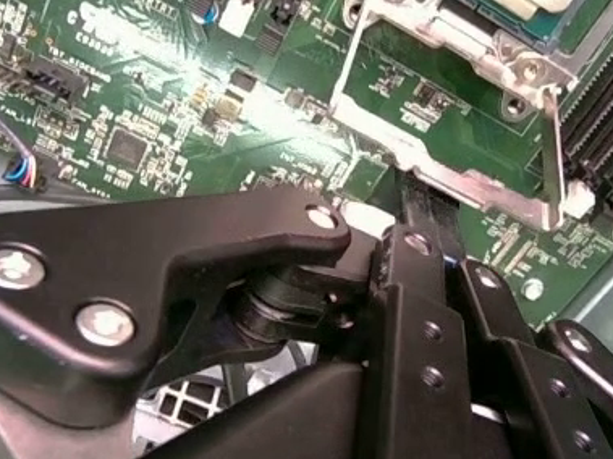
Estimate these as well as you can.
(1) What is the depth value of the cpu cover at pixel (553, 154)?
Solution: 0.185 m
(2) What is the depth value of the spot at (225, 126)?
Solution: 0.207 m
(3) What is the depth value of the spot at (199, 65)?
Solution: 0.198 m
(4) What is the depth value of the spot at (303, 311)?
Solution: 0.118 m
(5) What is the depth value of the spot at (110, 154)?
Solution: 0.214 m
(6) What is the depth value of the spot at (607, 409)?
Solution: 0.104 m
